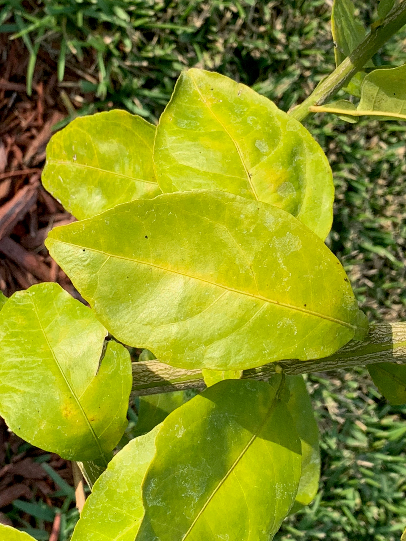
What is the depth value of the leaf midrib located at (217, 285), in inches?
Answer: From where the picture was taken, the leaf midrib located at (217, 285) is about 9.3 in away.
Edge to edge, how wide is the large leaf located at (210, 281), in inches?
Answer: A gripper closing on the large leaf located at (210, 281) needs an opening of about 2.1 in.
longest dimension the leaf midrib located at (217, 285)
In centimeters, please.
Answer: Judging from the image, the leaf midrib located at (217, 285) is about 10.1 cm long.
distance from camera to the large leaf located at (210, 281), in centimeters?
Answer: In camera coordinates, the large leaf located at (210, 281) has a depth of 23.5 cm.
